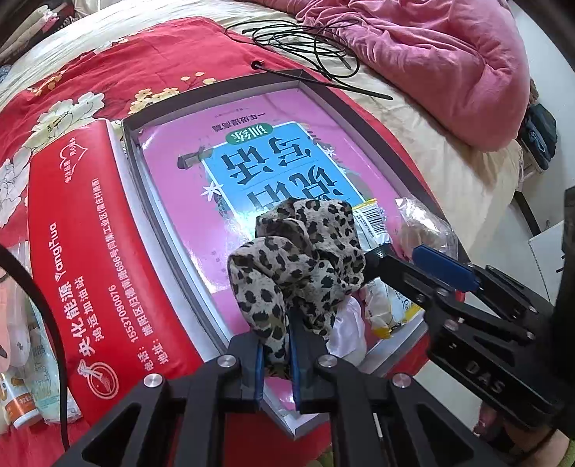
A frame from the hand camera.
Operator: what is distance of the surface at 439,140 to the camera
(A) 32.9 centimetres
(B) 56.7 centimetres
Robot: A
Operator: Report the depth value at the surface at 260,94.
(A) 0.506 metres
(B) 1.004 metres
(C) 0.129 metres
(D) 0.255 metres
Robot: D
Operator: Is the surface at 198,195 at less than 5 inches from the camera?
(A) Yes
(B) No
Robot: B
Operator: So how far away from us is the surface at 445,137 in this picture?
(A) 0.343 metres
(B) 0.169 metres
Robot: A
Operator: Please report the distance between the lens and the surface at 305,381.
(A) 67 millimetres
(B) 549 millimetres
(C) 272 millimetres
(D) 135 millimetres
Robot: A
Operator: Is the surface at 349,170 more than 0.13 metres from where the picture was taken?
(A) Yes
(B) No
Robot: A
